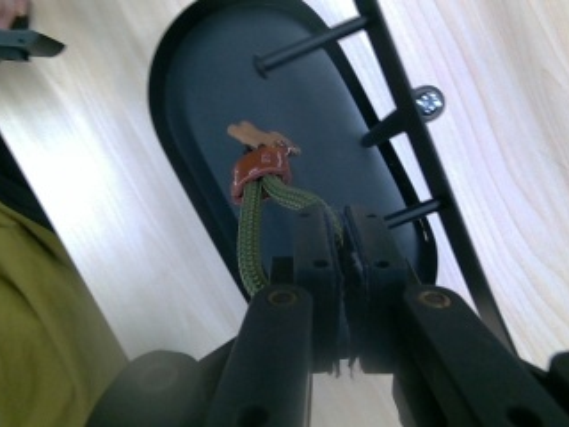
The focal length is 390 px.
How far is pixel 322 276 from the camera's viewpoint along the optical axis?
0.259 feet

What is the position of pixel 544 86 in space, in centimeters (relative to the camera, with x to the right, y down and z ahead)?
(20.3, -9.9, 29.0)

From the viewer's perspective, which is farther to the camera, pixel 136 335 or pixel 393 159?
pixel 136 335

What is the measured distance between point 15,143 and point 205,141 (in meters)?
0.17

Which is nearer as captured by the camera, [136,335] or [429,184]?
[429,184]

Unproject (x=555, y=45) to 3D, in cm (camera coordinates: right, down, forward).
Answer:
(20.8, -12.9, 28.5)

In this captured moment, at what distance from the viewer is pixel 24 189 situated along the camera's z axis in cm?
42.0

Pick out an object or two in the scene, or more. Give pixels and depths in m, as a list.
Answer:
- brown leather tag (258, 166): 0.151 m

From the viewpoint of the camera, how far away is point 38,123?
332 millimetres

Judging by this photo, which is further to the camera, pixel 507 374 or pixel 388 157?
pixel 388 157

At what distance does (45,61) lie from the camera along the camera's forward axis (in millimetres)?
325

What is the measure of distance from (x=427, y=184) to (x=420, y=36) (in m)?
0.21

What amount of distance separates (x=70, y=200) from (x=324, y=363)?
325mm

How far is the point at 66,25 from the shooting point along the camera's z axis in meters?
0.32

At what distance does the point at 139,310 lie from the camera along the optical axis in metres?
0.35

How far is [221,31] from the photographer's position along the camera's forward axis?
30.7 centimetres

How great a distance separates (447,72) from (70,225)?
1.111 ft

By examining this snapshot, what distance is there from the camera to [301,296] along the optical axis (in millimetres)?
72
